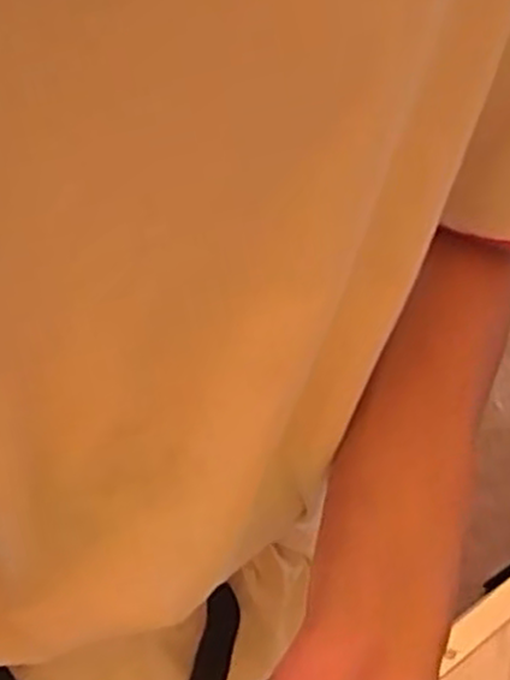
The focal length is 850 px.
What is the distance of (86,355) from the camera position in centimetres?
28.6

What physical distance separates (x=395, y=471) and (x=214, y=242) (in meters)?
0.134

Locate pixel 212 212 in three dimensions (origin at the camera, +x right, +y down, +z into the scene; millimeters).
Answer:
(-13, -36, 265)

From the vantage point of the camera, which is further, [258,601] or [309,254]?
[258,601]

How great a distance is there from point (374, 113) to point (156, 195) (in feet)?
0.221

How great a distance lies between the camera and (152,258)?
27.0 centimetres

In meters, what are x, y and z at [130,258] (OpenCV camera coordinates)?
(-0.038, -0.023, 0.267)

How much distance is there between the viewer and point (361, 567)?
316 mm

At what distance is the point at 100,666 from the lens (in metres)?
0.454

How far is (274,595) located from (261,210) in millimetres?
266

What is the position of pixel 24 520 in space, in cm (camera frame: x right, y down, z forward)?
(-9.3, 7.4, 33.7)

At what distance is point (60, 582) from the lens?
36.5cm

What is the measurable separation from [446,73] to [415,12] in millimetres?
28

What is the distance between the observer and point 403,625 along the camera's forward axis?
0.304 metres

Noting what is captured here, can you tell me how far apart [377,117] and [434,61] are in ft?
0.073

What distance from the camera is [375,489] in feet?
1.112

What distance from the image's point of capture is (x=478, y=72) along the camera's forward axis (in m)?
0.277

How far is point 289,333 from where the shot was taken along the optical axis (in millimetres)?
309

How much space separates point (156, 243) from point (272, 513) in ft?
0.548
